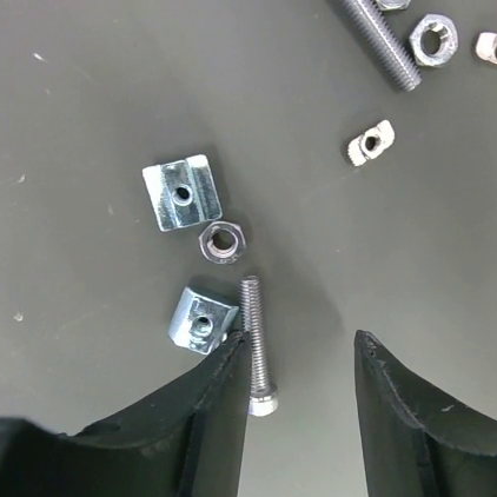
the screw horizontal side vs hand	Left
